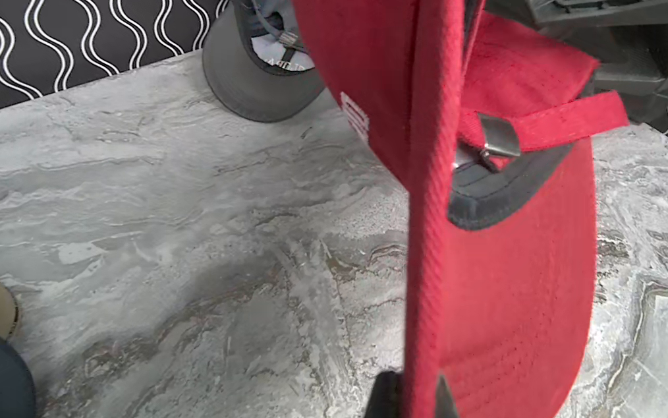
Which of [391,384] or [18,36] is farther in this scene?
[18,36]

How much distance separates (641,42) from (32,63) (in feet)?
1.970

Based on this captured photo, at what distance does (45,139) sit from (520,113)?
1.616 feet

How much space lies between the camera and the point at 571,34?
0.194 m

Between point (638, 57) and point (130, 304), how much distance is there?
395mm

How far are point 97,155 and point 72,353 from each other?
0.643 feet

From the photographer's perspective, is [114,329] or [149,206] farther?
[149,206]

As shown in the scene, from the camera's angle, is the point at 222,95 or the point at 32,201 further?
the point at 222,95

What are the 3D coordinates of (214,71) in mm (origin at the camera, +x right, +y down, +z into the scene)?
(-135, -154, 539)

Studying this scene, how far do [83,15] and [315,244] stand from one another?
14.59 inches

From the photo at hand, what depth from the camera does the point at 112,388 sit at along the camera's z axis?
0.361m

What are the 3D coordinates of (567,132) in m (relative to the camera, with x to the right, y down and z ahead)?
(0.097, -0.030, 0.168)

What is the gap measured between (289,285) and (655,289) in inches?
13.93

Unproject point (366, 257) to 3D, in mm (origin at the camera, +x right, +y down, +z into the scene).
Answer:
(34, 40, 424)

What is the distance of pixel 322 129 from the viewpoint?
0.528 meters

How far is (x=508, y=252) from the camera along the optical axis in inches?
7.34

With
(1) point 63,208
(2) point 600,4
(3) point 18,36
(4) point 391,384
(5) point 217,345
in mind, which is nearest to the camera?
(4) point 391,384

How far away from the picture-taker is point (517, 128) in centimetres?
16.7

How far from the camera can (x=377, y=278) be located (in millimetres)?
411

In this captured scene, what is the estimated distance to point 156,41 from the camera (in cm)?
60.3

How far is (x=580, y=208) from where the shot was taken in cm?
22.6

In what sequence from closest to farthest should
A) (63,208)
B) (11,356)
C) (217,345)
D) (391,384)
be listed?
(391,384), (11,356), (217,345), (63,208)

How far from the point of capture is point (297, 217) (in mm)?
451
